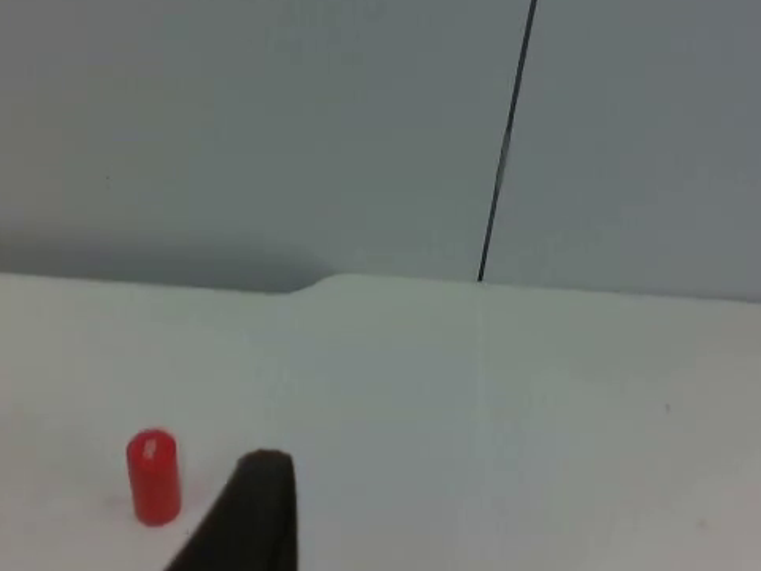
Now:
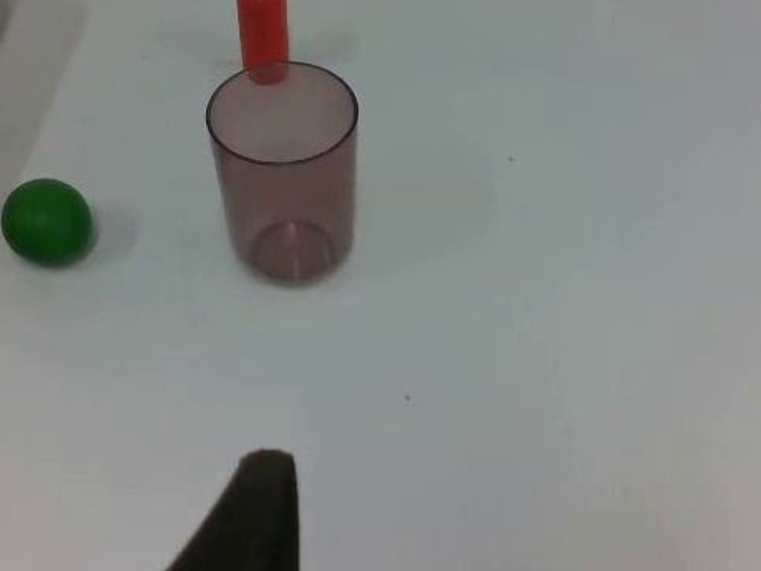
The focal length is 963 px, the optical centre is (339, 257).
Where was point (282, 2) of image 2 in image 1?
[173, 461]
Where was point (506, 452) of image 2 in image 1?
out of view
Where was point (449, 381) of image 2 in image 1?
out of view
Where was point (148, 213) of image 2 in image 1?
out of view
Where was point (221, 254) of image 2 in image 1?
out of view
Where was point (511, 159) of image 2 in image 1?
out of view
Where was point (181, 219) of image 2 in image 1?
out of view
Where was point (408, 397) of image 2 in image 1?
out of view
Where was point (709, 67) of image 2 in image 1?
[581, 494]
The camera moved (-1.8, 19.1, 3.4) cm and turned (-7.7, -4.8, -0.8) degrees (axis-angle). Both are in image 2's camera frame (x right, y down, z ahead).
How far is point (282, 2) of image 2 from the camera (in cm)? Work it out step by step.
Same point in image 1: (173, 461)
Lens distortion: small
Corrected for the turn = (173, 461) rotated by (7.7, 4.8, 0.8) degrees = (256, 326)
Parallax in y = 326 - 2 = 324 px
Pixels from centre = 326 - 257 = 69 px
Depth = (focal length * move down - pixels from centre * move ahead) / parallax = (963 * 19.1 - 69 * 3.4) / 324 = (18393.3 - 234.6) / 324 = 18158.7 / 324 = 56.0 cm
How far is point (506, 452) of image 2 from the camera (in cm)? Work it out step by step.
Same point in image 1: out of view, so can't triangulate
Estimated depth ~ 43.3 cm
